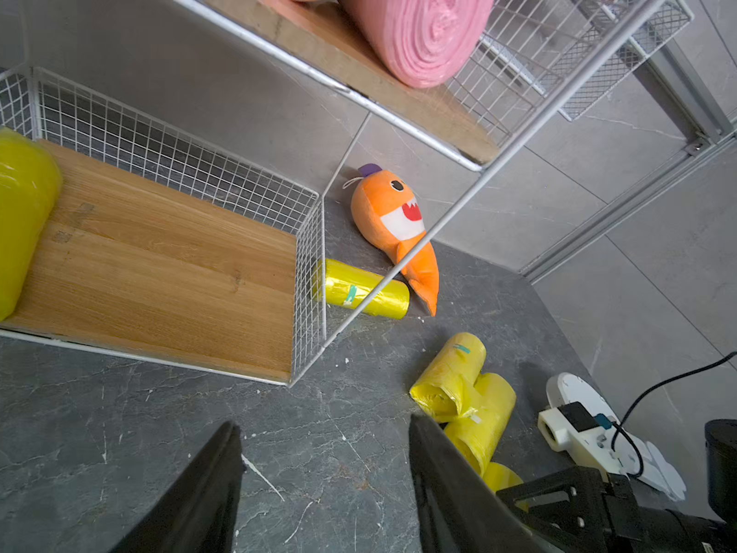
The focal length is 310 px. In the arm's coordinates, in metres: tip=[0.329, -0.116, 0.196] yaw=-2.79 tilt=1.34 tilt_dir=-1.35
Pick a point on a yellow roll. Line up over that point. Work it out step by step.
Yellow roll: pixel (442, 390)
Where the gripper would land: (196, 542)
Offset right in the image ≈ 0.217 m
Offset up in the image ≈ 0.128 m
Image right, in the arm's axes = (cos(yaw), sin(yaw)) = (cos(-2.79), sin(-2.79)) = (-0.939, -0.344)
Image up, in the arm's axes = (-sin(yaw), cos(yaw)) = (0.344, -0.939)
Move = offset right · image right + offset up · image up = 0.217 · (-0.939, -0.344) + 0.128 · (0.344, -0.939) = (-0.160, -0.195) m
New position = tip + move = (0.329, -0.116) + (-0.160, -0.195) = (0.169, -0.311) m
Distance to move = √((-0.160)² + (-0.195)²) = 0.252 m
Already lined up (within 0.02 m)? 0.252 ≥ 0.02, so no
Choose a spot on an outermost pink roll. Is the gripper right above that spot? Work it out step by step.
Outermost pink roll: pixel (424, 35)
Where the gripper would land: (196, 542)
Offset right in the image ≈ -0.002 m
Offset up in the image ≈ 0.117 m
Image right, in the arm's axes = (cos(yaw), sin(yaw)) = (cos(-2.79), sin(-2.79)) = (-0.939, -0.344)
Image up, in the arm's axes = (-sin(yaw), cos(yaw)) = (0.344, -0.939)
Move = offset right · image right + offset up · image up = -0.002 · (-0.939, -0.344) + 0.117 · (0.344, -0.939) = (0.042, -0.109) m
New position = tip + move = (0.329, -0.116) + (0.042, -0.109) = (0.371, -0.225) m
Distance to move = √(0.042² + (-0.109)²) = 0.117 m
Lined up (within 0.02 m)? 0.117 ≥ 0.02, so no
